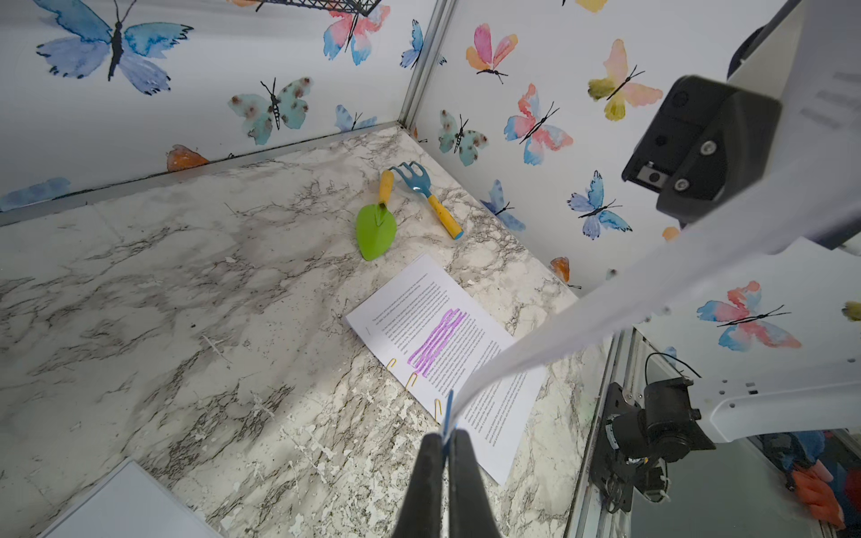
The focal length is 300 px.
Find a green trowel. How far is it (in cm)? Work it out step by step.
Position in the image: (375, 221)
Edge pixels: (357, 216), (392, 214)
Apparent size = sqrt((392 - 357)^2 + (216 - 214)^2) = 35 px
Physical size: about 6.1 cm
Distance = focal length * physical size / apparent size = 300 * 6.1 / 35 = 52.3 cm
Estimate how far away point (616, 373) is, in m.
0.62
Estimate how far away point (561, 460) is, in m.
0.46
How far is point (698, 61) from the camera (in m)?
0.49
